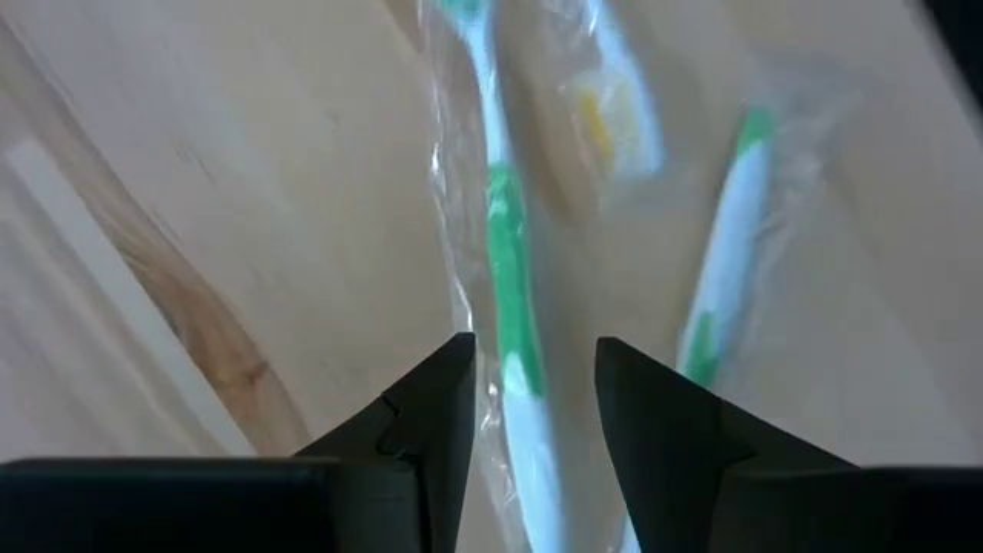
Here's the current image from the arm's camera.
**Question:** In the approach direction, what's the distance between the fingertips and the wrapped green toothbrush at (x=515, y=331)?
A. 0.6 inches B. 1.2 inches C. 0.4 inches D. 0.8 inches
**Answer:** B

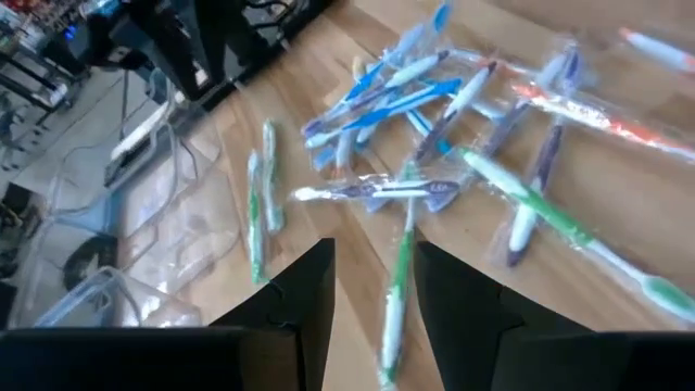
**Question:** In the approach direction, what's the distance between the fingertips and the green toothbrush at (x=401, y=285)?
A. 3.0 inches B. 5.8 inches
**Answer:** B

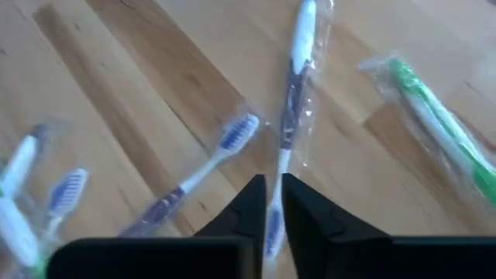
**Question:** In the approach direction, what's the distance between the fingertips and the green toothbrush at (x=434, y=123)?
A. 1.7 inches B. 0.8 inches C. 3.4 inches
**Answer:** A

